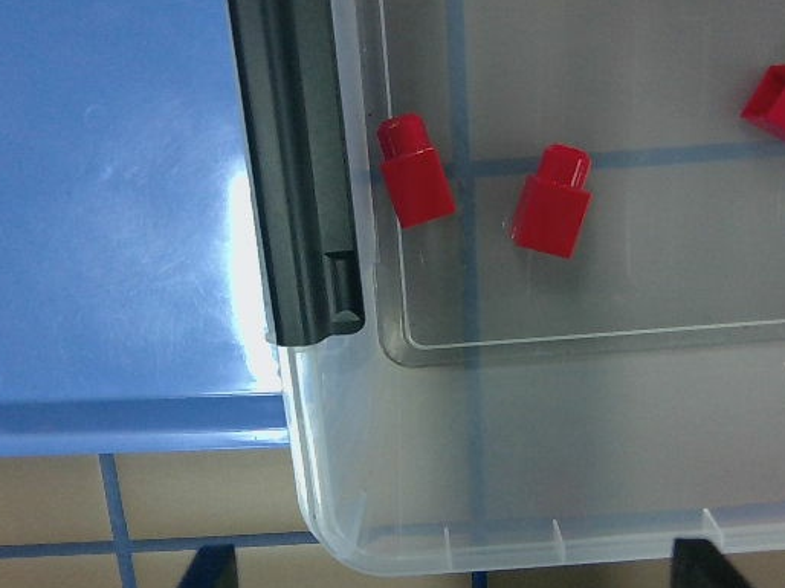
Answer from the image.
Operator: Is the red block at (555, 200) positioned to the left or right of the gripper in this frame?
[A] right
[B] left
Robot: [A] right
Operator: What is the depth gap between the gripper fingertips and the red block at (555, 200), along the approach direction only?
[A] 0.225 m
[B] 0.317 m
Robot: [A] 0.225 m
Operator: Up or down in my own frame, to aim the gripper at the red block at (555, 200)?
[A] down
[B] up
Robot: [B] up
